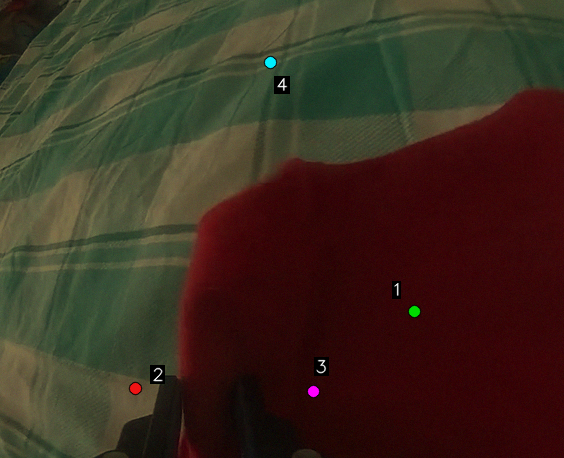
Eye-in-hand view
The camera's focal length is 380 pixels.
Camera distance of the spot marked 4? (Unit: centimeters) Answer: 28.4 centimeters
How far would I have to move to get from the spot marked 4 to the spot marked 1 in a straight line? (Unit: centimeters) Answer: 22.9 centimeters
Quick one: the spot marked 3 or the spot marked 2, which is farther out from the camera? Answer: the spot marked 2
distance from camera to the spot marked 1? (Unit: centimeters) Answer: 13.0 centimeters
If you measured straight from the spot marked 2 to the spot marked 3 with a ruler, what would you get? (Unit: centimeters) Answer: 13.0 centimeters
